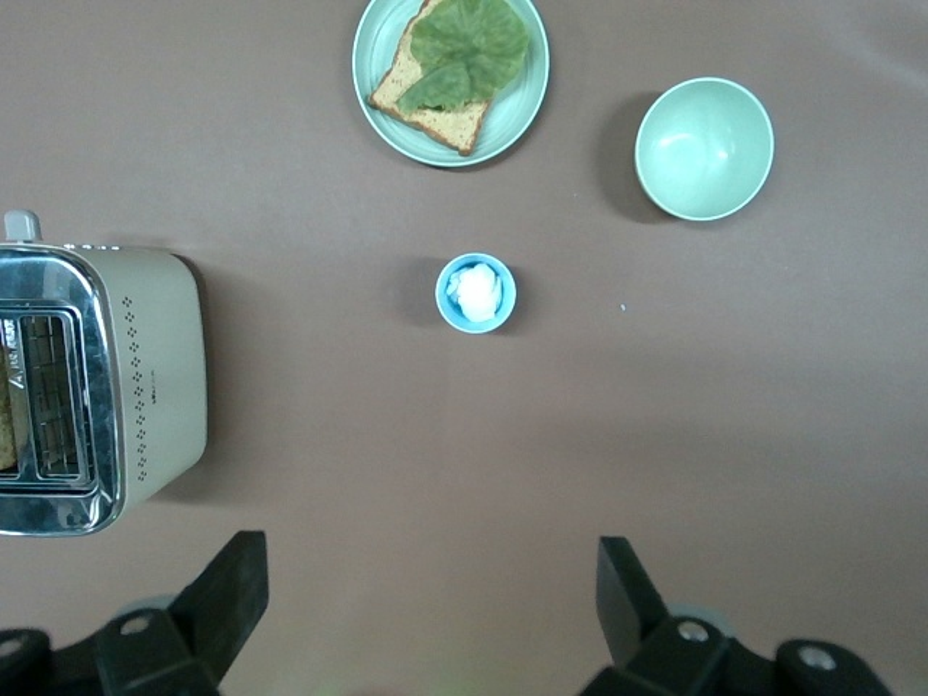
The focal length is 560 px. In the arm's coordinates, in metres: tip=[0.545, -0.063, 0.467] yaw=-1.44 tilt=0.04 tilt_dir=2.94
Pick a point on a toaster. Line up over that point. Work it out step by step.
Toaster: pixel (102, 355)
Going straight down, the gripper lands at: (464, 358)
Gap right in the picture ≈ -0.292 m
Gap up in the picture ≈ 0.032 m
Picture right, in the arm's axes = (cos(yaw), sin(yaw)) = (cos(-1.44), sin(-1.44)) = (0.130, -0.991)
Picture up, in the arm's axes = (-sin(yaw), cos(yaw)) = (0.991, 0.130)
Move = gap right * picture right + gap up * picture up = -0.292 * (0.130, -0.991) + 0.032 * (0.991, 0.130) = (-0.006, 0.294) m
Target = tip + move = (0.545, -0.063) + (-0.006, 0.294) = (0.539, 0.231) m
Distance to move = sqrt((-0.006)^2 + 0.294^2) = 0.294 m
Lined up before the move (within 0.02 m)? 0.294 >= 0.02, so no
